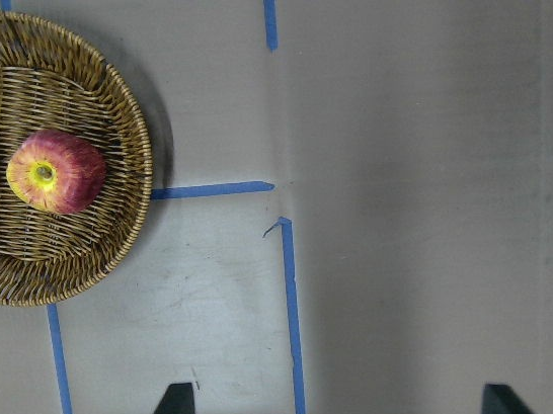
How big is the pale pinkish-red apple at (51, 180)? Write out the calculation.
Actual size ≈ 6.6 cm
Edge pixels: (38, 208), (74, 136)
Size in the image = √((74 − 38)² + (208 − 136)²) = 80 px
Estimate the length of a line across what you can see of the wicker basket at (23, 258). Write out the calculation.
Actual size ≈ 23.4 cm
Edge pixels: (58, 25), (58, 301)
Size in the image = 301 − 25 = 276 px
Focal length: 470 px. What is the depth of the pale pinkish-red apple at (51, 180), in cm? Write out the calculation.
Distance = focal length × actual size ÷ size in the image = 470 × 6.6 ÷ 80 = 38.8 cm
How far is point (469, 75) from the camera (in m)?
0.419
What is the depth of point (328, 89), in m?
0.424
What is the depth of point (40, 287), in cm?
43.5
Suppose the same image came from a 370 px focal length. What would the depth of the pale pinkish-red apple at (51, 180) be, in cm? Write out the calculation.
Distance = focal length × actual size ÷ size in the image = 370 × 6.6 ÷ 80 = 30.5 cm
